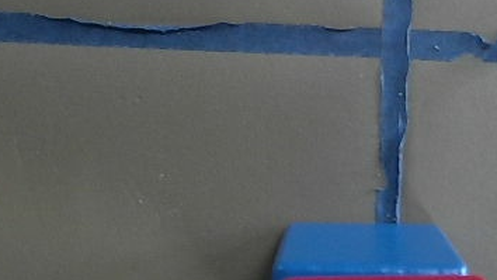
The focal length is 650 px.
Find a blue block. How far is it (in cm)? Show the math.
Location: (316, 251)
Edges: (277, 256), (451, 243)
Apparent size = sqrt((451 - 277)^2 + (256 - 243)^2) = 174 px
Actual size: about 5.0 cm
Distance from the camera = focal length * actual size / apparent size = 650 * 5.0 / 174 = 18.7 cm
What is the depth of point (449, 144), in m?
0.214
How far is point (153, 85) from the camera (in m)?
0.212
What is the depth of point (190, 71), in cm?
21.2
